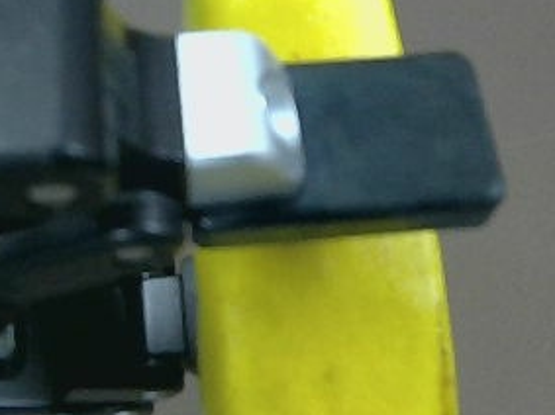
Please determine how far apart the spot at pixel (420, 222) and the spot at pixel (548, 400) are.
a. 31.5 centimeters
b. 49.6 centimeters
c. 77.9 centimeters

a. 31.5 centimeters

I'd like the distance from the camera to the spot at pixel (377, 126).
a. 12.6 centimeters
b. 23.7 centimeters
c. 6.7 centimeters
d. 44.7 centimeters

a. 12.6 centimeters

What's the camera's distance to the spot at pixel (385, 192)?
a. 12.4 centimeters
b. 19.7 centimeters

a. 12.4 centimeters

Less than 10 centimeters from the camera: is that where the spot at pixel (391, 394) is?
a. Yes
b. No

b. No

